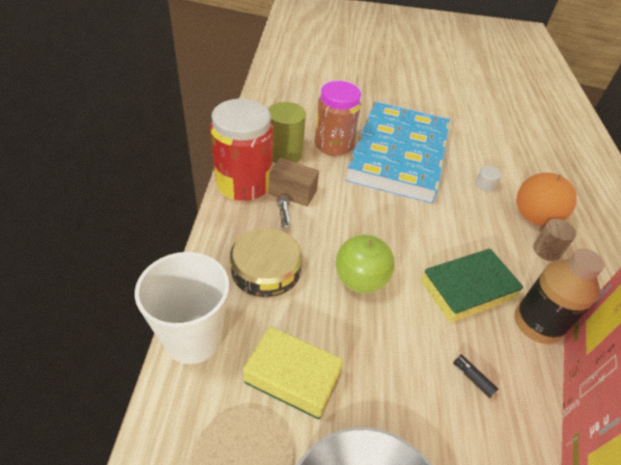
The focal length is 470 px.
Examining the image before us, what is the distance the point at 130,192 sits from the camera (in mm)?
1136

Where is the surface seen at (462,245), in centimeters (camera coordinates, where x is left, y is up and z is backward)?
(-20.4, -1.8, -62.7)

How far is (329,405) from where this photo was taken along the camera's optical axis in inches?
18.35

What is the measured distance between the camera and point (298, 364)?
45.9 cm

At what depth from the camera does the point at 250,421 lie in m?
0.446

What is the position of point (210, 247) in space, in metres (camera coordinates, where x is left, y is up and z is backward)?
(0.127, -0.019, -0.592)

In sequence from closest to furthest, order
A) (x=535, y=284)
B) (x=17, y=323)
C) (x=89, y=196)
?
(x=535, y=284)
(x=17, y=323)
(x=89, y=196)

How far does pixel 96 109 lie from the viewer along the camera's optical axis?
91.7 cm

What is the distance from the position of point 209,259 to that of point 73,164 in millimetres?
541

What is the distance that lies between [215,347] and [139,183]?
809 millimetres

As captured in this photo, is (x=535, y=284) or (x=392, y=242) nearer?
(x=535, y=284)

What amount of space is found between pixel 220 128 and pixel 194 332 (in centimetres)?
26.1

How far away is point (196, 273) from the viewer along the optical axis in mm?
477

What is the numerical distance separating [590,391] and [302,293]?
0.306m

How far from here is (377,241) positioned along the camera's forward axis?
0.535 meters

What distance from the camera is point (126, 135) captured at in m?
1.069

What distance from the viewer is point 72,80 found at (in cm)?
82.2

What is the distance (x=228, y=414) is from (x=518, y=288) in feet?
1.172

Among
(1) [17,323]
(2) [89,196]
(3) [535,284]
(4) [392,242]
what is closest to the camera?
(3) [535,284]

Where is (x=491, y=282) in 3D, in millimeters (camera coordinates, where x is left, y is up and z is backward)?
(-216, -59, -556)

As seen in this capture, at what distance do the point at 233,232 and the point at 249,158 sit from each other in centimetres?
9.8
